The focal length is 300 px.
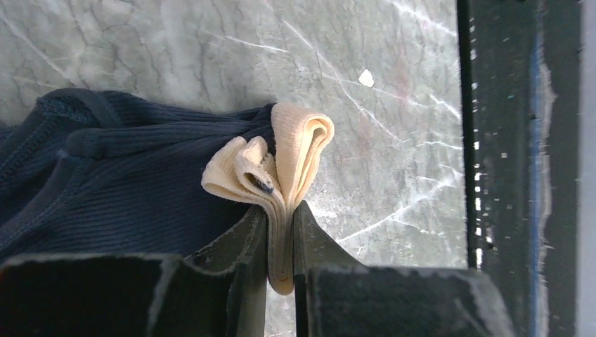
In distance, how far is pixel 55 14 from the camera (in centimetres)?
12.1

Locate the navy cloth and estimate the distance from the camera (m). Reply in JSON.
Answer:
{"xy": [126, 168], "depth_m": 0.112}

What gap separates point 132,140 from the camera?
11.2cm

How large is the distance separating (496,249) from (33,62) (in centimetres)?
30.0

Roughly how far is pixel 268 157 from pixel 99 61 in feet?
0.272

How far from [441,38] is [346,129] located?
8.9 cm

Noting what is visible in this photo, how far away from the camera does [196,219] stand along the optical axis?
0.132m

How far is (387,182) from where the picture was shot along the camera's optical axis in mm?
188

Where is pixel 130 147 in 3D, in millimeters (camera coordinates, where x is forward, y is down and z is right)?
(112, -9, -62)

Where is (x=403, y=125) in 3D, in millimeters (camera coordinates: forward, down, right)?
(188, -28, 66)

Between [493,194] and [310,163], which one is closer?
[310,163]

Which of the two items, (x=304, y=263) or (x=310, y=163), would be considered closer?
(x=304, y=263)

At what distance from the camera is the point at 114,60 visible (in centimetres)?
12.9

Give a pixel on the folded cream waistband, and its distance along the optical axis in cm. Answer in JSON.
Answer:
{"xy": [295, 150], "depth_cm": 12.0}

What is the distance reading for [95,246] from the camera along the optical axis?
11.4 centimetres

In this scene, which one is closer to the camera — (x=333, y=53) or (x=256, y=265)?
(x=256, y=265)

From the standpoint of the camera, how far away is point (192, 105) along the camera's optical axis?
14.3 centimetres

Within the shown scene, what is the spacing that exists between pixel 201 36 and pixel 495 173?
216mm

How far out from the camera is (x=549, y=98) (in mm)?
227
